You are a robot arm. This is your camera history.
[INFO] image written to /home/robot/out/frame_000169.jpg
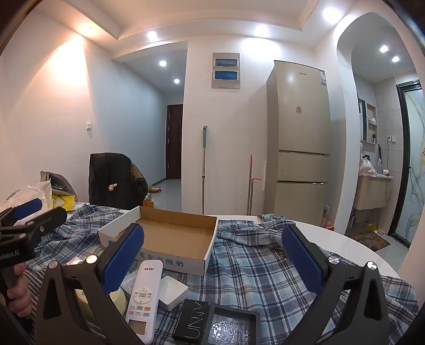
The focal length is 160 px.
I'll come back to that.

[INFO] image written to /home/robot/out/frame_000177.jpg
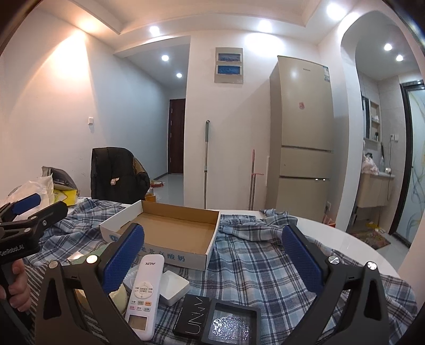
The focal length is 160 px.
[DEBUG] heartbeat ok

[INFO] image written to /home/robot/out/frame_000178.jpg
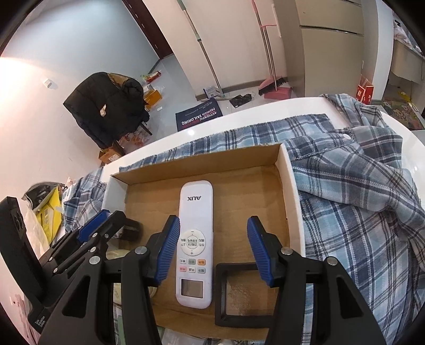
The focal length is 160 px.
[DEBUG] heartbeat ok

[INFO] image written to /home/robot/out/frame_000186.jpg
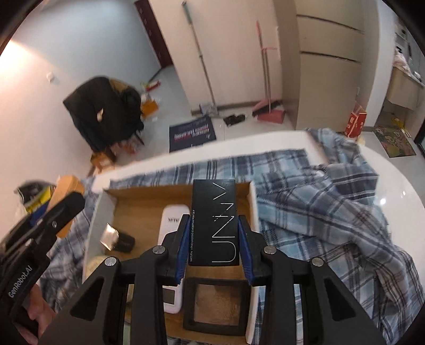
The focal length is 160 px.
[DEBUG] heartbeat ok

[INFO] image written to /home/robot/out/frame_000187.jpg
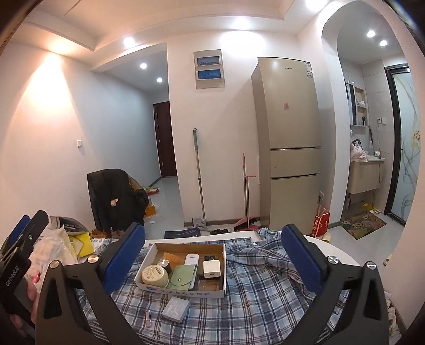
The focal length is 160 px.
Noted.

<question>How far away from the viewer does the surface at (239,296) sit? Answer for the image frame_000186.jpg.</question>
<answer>Approximately 0.5 feet.</answer>
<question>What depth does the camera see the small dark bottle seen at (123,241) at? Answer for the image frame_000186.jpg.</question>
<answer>0.6 feet or so.</answer>
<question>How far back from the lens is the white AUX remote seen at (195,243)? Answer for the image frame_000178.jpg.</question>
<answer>The depth is 0.5 feet.</answer>
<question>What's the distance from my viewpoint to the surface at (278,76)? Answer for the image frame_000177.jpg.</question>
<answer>Around 3.7 feet.</answer>
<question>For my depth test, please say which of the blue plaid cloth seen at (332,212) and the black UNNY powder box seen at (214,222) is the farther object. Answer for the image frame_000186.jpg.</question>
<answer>The blue plaid cloth.</answer>
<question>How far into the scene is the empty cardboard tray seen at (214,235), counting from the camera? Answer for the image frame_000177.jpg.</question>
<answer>The empty cardboard tray seen at (214,235) sits about 1.0 feet away.</answer>
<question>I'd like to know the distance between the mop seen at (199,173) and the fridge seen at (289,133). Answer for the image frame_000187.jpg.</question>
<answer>Just about 3.5 feet.</answer>
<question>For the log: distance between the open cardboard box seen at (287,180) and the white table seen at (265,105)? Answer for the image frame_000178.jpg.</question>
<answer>They're about 0.6 feet apart.</answer>
